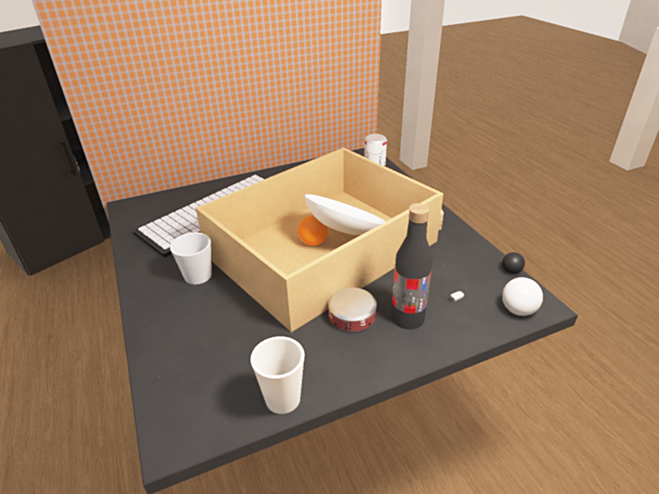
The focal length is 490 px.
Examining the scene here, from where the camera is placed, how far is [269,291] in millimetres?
852

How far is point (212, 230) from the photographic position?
3.091 feet

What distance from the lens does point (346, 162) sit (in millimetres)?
1178

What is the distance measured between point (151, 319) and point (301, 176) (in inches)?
17.89

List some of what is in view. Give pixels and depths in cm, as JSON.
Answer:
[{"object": "cup", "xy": [279, 363], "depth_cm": 73.6}, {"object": "ball", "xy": [522, 296], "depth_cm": 83.5}, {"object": "bowl", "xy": [340, 218], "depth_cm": 92.4}, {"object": "bottle", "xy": [413, 272], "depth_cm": 77.6}]

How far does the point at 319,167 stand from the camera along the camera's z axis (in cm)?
113.8

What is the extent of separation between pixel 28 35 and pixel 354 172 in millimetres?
1564

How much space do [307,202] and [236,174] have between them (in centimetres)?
42.9

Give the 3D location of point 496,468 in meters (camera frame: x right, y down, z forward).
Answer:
(0.481, 0.638, 1.403)

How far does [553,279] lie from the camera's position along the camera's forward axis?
206.3cm

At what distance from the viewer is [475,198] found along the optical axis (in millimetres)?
2610

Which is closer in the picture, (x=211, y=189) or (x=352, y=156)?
(x=352, y=156)

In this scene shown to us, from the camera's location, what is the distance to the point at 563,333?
71.41 inches

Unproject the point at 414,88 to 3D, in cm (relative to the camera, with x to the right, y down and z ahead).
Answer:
(46.1, -85.7, 263.1)

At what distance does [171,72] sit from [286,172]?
361 millimetres

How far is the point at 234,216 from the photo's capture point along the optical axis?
103.3 centimetres

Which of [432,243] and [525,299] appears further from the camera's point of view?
[432,243]
